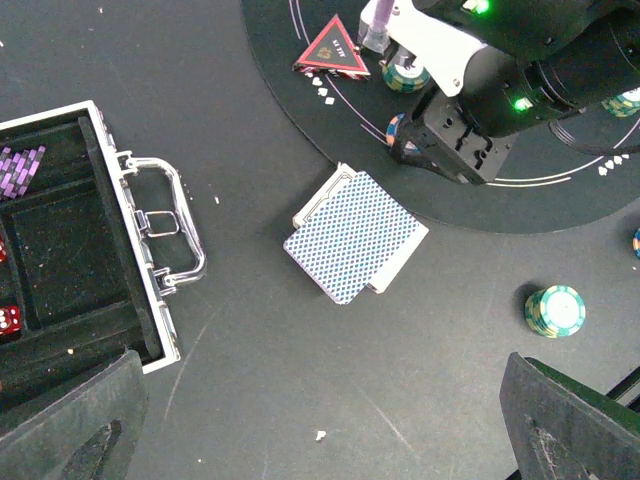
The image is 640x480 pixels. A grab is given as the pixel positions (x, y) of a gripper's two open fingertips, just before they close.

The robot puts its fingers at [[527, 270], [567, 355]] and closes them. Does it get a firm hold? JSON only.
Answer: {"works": true}

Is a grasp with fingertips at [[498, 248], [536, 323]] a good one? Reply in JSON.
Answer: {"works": false, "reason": "finger_hits_object"}

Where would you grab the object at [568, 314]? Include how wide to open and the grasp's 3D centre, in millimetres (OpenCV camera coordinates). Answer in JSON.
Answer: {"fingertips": [[544, 275], [555, 348]], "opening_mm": 62, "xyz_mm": [194, 58, 330]}

